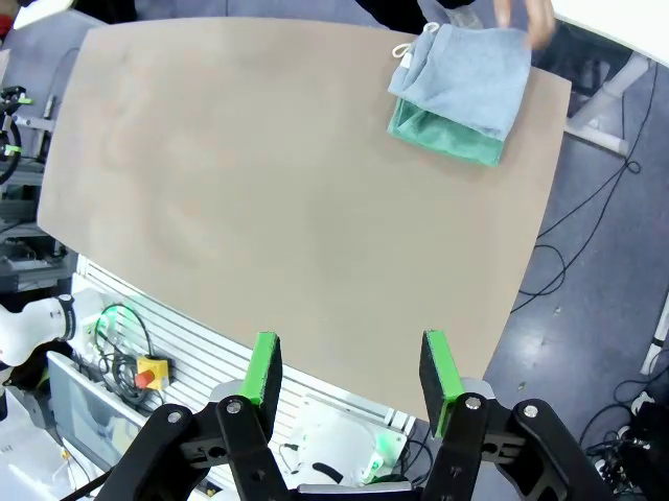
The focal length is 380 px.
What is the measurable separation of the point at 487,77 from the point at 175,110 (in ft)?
1.925

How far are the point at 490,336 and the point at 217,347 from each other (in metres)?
0.607

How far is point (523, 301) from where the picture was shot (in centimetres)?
134.2

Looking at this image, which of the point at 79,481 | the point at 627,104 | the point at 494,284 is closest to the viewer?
the point at 494,284

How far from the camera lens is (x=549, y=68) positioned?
1073 millimetres

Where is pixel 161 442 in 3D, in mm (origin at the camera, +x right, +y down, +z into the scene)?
(-46, 48, 85)

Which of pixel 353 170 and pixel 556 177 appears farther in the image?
pixel 556 177

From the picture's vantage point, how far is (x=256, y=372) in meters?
0.119

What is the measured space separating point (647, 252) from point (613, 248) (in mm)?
177

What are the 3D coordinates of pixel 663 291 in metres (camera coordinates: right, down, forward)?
(1.356, 0.135, 1.143)

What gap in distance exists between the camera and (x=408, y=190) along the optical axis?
0.565 m

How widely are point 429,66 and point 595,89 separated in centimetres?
117.5

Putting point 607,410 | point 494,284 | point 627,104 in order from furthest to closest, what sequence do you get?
point 607,410 > point 627,104 > point 494,284

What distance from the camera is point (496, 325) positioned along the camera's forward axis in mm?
538

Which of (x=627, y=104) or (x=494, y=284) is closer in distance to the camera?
(x=494, y=284)

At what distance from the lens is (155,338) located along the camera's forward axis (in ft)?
2.992

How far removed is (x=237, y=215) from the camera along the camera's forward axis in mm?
653

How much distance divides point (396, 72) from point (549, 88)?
24.7 cm

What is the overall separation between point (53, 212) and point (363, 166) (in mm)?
853

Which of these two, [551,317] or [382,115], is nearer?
[382,115]

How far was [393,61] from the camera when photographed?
559mm

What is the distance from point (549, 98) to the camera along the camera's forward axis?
49.1 centimetres

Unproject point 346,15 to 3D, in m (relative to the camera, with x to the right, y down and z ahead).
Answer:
(0.047, -1.082, 1.439)
